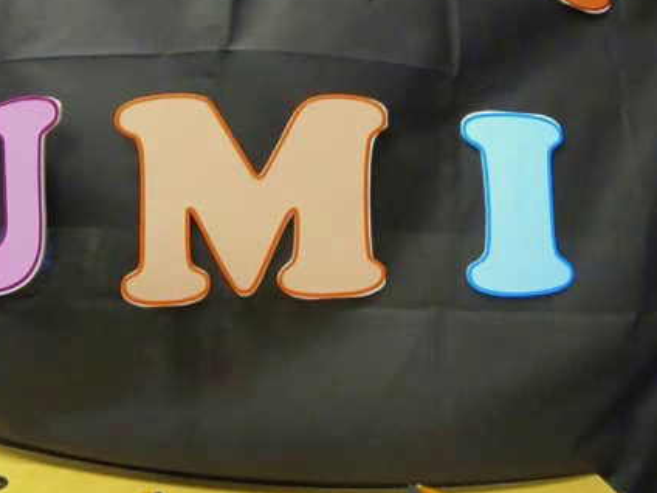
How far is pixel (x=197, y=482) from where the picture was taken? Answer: 66.7 cm
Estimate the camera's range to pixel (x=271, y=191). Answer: 64.2 cm
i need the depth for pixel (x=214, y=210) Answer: 63.4 cm
